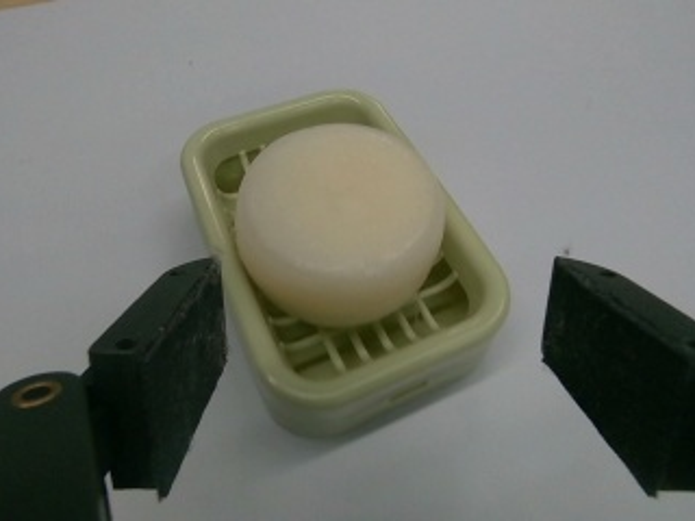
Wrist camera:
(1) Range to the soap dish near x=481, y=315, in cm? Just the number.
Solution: 14.5
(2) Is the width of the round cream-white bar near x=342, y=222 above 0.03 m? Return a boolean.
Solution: True
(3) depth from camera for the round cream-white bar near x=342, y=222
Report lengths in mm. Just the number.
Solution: 142
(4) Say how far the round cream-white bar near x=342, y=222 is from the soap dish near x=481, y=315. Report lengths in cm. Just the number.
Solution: 5.2
